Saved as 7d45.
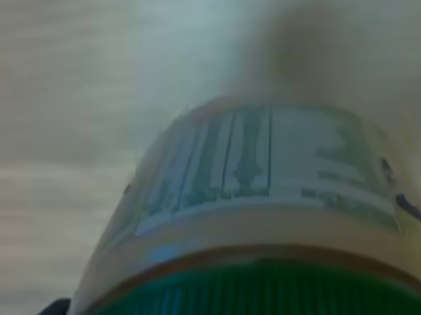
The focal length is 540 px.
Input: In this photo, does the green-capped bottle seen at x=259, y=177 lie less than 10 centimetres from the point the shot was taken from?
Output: yes
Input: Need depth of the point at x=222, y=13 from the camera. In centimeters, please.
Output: Depth: 25.4 centimetres.
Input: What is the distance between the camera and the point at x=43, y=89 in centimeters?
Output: I'd say 27.8 centimetres.
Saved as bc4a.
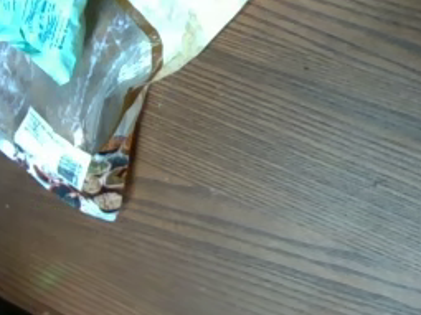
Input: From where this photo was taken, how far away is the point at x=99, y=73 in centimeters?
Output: It's 29.0 centimetres away.
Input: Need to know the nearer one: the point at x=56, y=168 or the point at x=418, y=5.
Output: I'd say the point at x=418, y=5.
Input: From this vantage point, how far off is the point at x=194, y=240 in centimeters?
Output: Looks like 35.6 centimetres.
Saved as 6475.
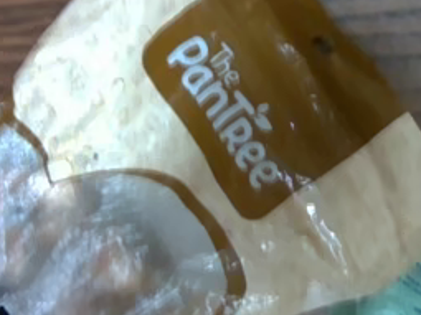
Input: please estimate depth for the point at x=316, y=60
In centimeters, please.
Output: That's 16.9 centimetres.
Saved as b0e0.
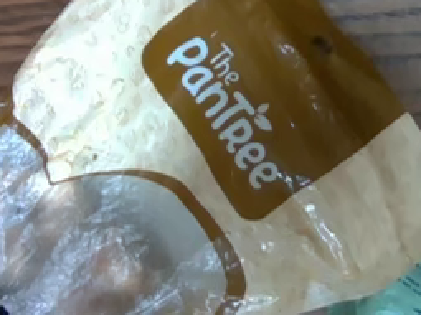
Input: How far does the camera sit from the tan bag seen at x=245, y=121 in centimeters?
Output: Around 16.7 centimetres.
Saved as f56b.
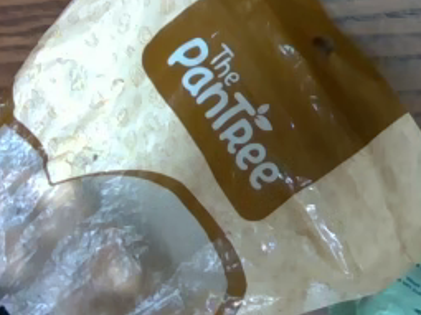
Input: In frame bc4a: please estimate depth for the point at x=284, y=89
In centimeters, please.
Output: The point at x=284, y=89 sits about 27.4 centimetres away.
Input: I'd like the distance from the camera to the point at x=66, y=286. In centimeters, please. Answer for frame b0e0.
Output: About 19.1 centimetres.
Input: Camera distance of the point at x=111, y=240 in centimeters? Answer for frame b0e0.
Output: Approximately 18.4 centimetres.
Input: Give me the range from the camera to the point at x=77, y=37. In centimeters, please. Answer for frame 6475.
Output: Looks like 18.1 centimetres.
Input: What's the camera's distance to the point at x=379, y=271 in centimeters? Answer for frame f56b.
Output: 17.2 centimetres from the camera.
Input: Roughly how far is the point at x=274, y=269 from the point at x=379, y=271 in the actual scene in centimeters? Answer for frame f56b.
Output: They're about 3.4 centimetres apart.
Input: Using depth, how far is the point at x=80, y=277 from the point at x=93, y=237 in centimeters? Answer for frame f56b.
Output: Straight line: 1.5 centimetres.
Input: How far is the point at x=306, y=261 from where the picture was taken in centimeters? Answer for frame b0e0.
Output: 17.2 centimetres from the camera.
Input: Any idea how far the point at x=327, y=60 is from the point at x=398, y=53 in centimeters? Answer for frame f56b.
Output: That's roughly 3.3 centimetres.
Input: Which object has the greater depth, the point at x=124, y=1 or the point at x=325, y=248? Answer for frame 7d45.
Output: The point at x=124, y=1, it's more distant.
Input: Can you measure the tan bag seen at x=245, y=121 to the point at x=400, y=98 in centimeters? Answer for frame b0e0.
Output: Looks like 6.3 centimetres.
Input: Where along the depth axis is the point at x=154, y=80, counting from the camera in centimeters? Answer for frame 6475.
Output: The depth is 17.6 centimetres.
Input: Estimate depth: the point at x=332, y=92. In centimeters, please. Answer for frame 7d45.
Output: The camera is 25.7 centimetres from the point at x=332, y=92.
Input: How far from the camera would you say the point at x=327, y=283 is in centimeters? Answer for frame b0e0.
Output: Roughly 17.4 centimetres from the viewpoint.
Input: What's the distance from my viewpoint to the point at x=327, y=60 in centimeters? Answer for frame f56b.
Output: Maybe 17.1 centimetres.
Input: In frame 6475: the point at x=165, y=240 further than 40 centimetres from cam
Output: no
